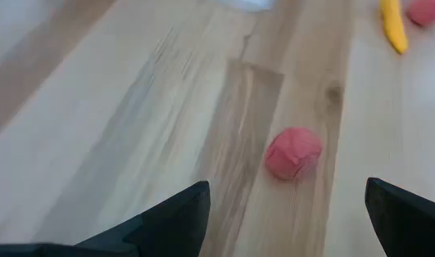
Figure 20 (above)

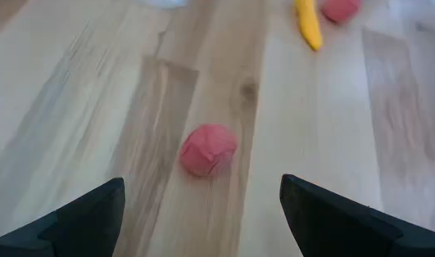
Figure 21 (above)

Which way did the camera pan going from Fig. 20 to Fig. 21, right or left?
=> Right.
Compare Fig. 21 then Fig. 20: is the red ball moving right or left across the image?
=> Right.
